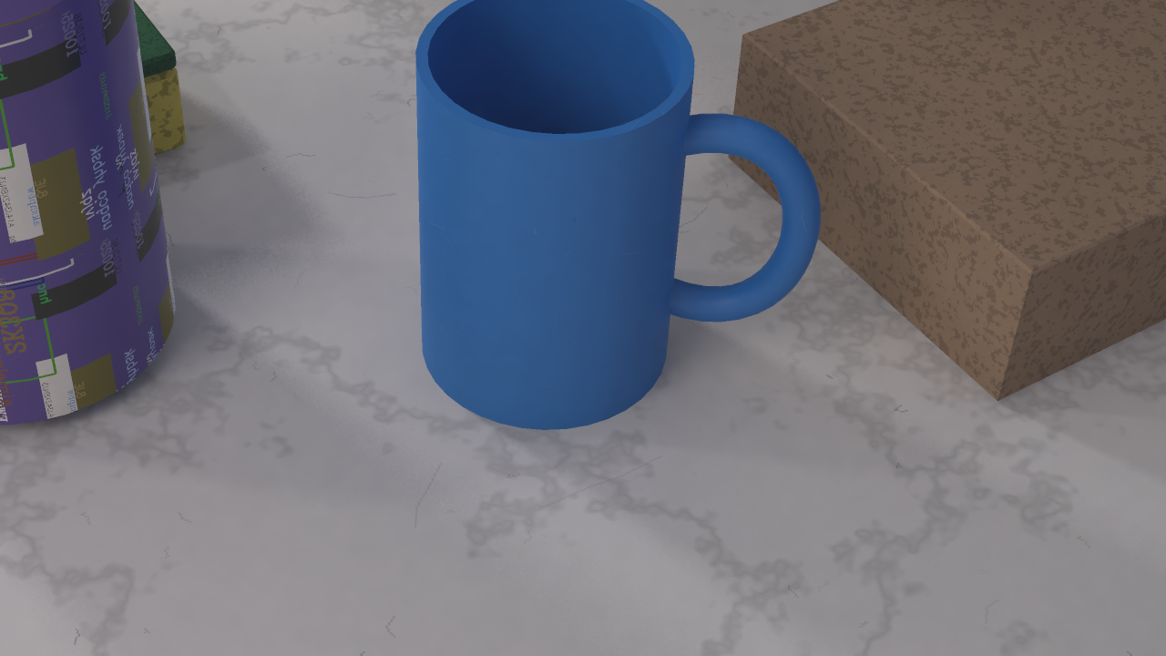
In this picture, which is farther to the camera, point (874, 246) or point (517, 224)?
point (874, 246)

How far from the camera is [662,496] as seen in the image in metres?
0.505

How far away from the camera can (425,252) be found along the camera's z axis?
506mm

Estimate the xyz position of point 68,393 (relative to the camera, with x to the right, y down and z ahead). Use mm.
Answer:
(-135, 17, 505)

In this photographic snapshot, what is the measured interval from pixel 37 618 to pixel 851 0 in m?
0.302

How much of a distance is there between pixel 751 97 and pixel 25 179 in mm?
227

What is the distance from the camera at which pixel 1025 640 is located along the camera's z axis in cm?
47.5

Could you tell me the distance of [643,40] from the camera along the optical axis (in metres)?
0.502

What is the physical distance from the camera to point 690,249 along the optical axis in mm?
578

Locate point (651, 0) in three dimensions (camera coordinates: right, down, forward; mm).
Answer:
(24, -115, 675)

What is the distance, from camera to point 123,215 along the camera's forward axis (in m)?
0.487

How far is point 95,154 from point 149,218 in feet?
0.126

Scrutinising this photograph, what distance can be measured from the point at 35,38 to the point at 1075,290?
27.7 centimetres

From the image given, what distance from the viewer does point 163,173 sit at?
1.949 ft

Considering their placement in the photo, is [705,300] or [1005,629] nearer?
[1005,629]

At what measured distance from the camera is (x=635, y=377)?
0.522m

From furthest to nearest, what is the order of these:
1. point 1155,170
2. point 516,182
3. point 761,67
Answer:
point 761,67
point 1155,170
point 516,182
